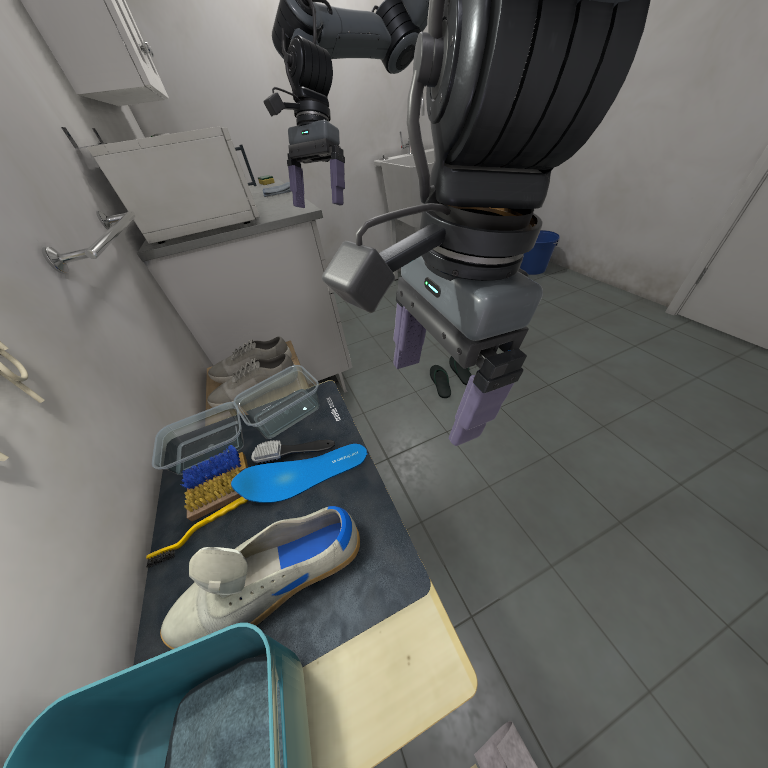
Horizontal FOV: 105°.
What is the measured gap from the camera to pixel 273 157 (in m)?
1.898

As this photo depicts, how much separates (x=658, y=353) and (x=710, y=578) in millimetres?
1148

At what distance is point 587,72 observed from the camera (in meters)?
0.110

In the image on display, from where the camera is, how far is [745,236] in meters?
1.437

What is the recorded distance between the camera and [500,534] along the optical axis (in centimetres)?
103.6

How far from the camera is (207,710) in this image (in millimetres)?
322

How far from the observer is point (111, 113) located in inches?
47.85

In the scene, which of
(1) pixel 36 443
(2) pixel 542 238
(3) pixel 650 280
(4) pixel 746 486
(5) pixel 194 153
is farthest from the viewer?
(2) pixel 542 238

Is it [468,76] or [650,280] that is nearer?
[468,76]

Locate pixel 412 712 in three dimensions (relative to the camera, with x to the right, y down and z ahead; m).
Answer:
(0.032, 0.369, 0.328)

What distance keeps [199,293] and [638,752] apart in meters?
1.766

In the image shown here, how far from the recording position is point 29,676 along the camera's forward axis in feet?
0.948

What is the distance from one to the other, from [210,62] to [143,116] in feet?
1.515

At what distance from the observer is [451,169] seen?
0.147 m

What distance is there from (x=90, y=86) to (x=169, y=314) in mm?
753

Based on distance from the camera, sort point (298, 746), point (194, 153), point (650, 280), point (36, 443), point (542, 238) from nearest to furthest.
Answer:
point (298, 746), point (36, 443), point (194, 153), point (650, 280), point (542, 238)

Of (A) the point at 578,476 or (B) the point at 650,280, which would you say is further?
(B) the point at 650,280

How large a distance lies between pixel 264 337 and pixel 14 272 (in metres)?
0.811

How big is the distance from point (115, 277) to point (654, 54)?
2.675 meters

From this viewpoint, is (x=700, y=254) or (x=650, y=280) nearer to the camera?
(x=700, y=254)

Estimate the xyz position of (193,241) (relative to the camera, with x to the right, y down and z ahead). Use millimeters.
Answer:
(-623, -466, 956)

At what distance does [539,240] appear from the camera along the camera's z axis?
2411 mm

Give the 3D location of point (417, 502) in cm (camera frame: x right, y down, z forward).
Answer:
(13.2, 46.7, 115.3)
